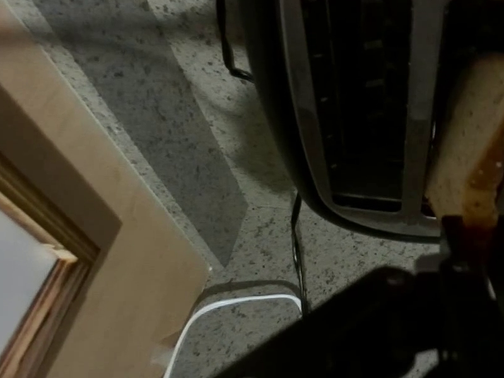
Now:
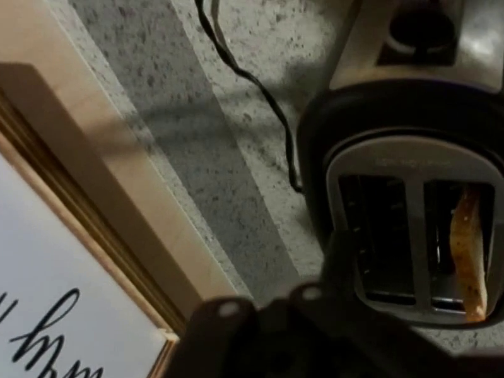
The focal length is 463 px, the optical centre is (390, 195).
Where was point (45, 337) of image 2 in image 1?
out of view
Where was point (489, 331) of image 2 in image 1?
hidden
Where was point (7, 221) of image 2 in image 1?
out of view
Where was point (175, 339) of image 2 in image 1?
[69, 257]
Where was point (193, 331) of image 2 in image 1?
on the gripper
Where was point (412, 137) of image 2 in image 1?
out of view
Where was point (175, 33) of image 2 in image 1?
out of view
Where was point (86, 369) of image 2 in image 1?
out of view
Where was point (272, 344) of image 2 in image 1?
on the gripper
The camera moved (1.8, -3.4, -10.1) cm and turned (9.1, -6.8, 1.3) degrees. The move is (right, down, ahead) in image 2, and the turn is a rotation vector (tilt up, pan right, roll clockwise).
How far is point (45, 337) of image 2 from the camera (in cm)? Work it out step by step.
In image 1: out of view, so can't triangulate
Depth by eye ≈ 32.7 cm
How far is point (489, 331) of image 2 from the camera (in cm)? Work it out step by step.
In image 1: hidden, so can't triangulate
Depth by eye ≈ 71.8 cm
